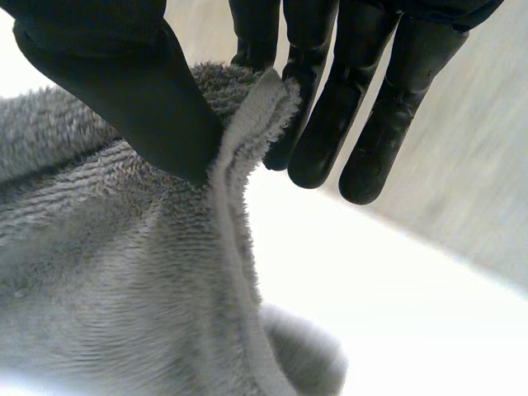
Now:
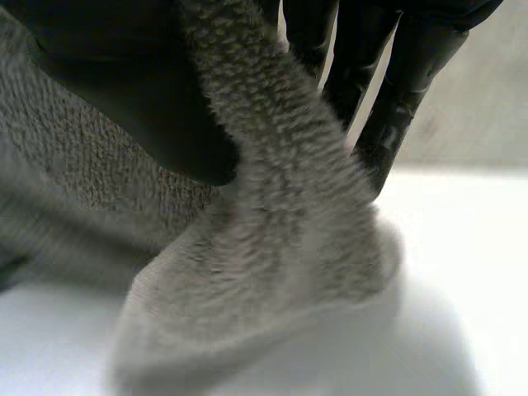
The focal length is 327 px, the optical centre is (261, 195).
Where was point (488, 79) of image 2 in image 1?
[513, 186]
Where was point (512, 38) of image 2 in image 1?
out of view
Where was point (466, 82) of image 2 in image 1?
[492, 179]
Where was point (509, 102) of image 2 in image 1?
[521, 215]
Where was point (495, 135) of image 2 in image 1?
[494, 238]
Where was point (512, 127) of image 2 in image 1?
[513, 238]
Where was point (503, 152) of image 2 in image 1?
[494, 255]
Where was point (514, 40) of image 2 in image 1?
out of view
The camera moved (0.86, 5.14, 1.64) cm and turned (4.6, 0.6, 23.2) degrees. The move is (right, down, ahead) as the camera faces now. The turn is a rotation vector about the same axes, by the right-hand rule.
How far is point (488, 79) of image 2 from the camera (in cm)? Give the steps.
Same point in image 1: (513, 186)
Lens distortion: small
Without the rotation = (513, 186) rotated by (-4.6, -0.6, -23.2) degrees = (487, 115)
Shift in y = 115 - 79 = 36 px
Pixels from centre = 115 - 195 = -80 px
Depth = (focal length * move down - pixels from centre * move ahead) / shift = (327 * 5.14 - (-80) * 1.64) / 36 = (1680.78 - (-131.2)) / 36 = 1811.98 / 36 = 50.3 cm
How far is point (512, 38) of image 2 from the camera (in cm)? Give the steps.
Same point in image 1: out of view, so can't triangulate
Depth by eye ~ 47.2 cm
